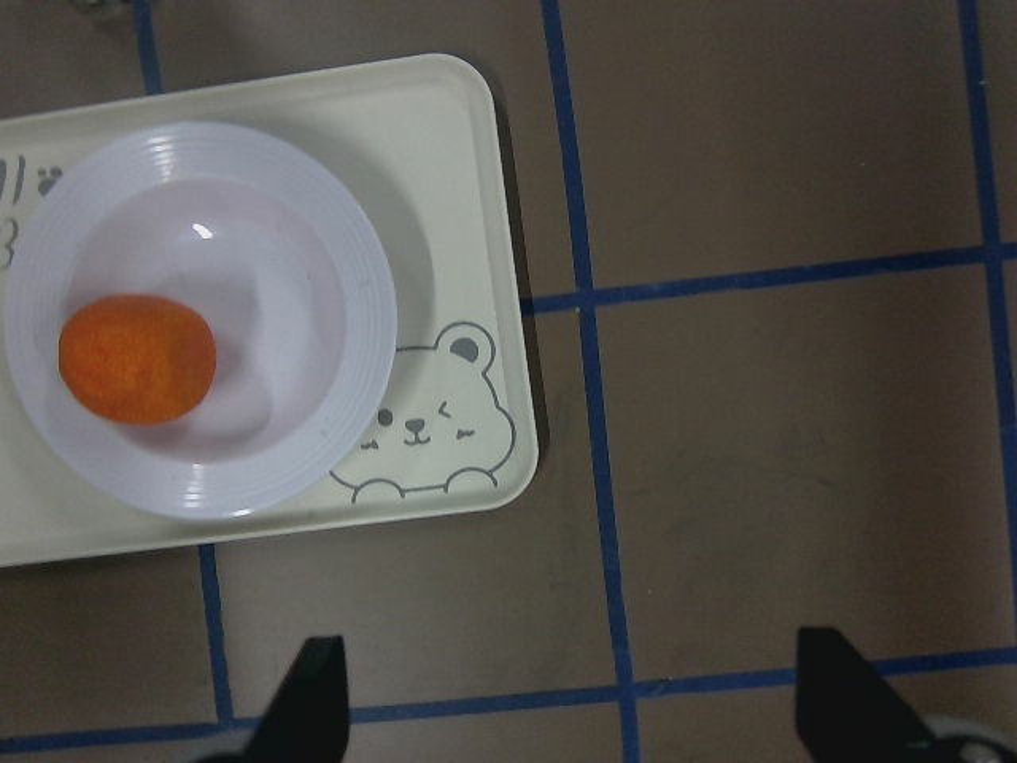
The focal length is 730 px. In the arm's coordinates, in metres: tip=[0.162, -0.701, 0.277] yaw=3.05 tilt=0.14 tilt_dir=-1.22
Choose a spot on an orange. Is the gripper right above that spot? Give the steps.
Orange: at (135, 350)
Spot straight below the gripper: (562, 495)
Error right in the picture ≈ -0.221 m
Error up in the picture ≈ 0.085 m
Picture right, in the arm's axes = (cos(yaw), sin(yaw)) = (cos(3.05), sin(3.05)) = (-0.996, 0.091)
Picture up, in the arm's axes = (-sin(yaw), cos(yaw)) = (-0.091, -0.996)
Move = error right × picture right + error up × picture up = -0.221 × (-0.996, 0.091) + 0.085 × (-0.091, -0.996) = (0.212, -0.105) m
New position = tip + move = (0.162, -0.701) + (0.212, -0.105) = (0.374, -0.806) m
Distance to move = √(0.212² + (-0.105)²) = 0.237 m
Lined up (within 0.02 m)? 0.237 ≥ 0.02, so no
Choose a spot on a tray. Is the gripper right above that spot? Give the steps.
Tray: at (404, 127)
Spot straight below the gripper: (562, 495)
Error right in the picture ≈ -0.088 m
Error up in the picture ≈ 0.217 m
Picture right, in the arm's axes = (cos(yaw), sin(yaw)) = (cos(3.05), sin(3.05)) = (-0.996, 0.091)
Picture up, in the arm's axes = (-sin(yaw), cos(yaw)) = (-0.091, -0.996)
Move = error right × picture right + error up × picture up = -0.088 × (-0.996, 0.091) + 0.217 × (-0.091, -0.996) = (0.068, -0.224) m
New position = tip + move = (0.162, -0.701) + (0.068, -0.224) = (0.230, -0.925) m
Distance to move = √(0.068² + (-0.224)²) = 0.234 m
Lined up (within 0.02 m)? 0.234 ≥ 0.02, so no
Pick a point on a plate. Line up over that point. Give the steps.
Plate: at (210, 215)
Spot straight below the gripper: (562, 495)
Error right in the picture ≈ -0.205 m
Error up in the picture ≈ 0.169 m
Picture right, in the arm's axes = (cos(yaw), sin(yaw)) = (cos(3.05), sin(3.05)) = (-0.996, 0.091)
Picture up, in the arm's axes = (-sin(yaw), cos(yaw)) = (-0.091, -0.996)
Move = error right × picture right + error up × picture up = -0.205 × (-0.996, 0.091) + 0.169 × (-0.091, -0.996) = (0.189, -0.187) m
New position = tip + move = (0.162, -0.701) + (0.189, -0.187) = (0.351, -0.888) m
Distance to move = √(0.189² + (-0.187)²) = 0.266 m
Already lined up (within 0.02 m)? 0.266 ≥ 0.02, so no
